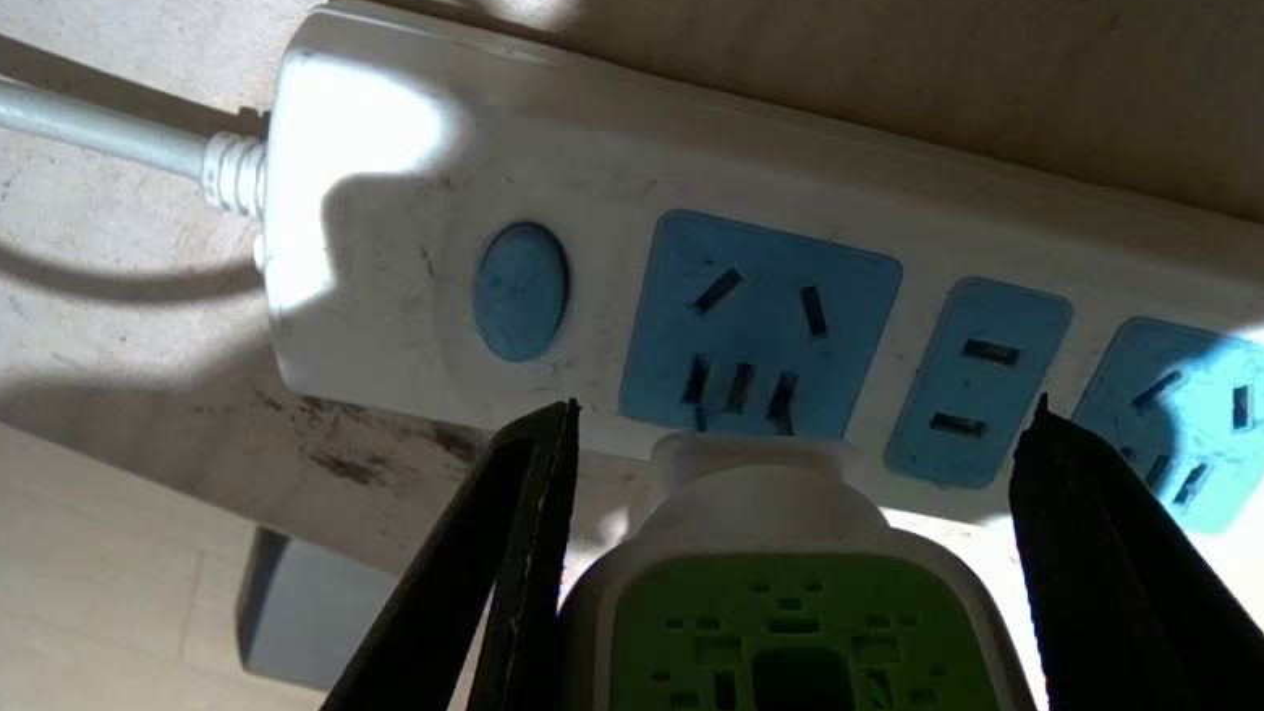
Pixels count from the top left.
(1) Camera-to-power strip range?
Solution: 14.4 centimeters.
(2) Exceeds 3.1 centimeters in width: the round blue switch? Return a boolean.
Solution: False
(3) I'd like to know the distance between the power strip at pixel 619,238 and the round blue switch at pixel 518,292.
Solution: 1.6 centimeters.
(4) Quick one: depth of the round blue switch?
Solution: 14.8 centimeters.
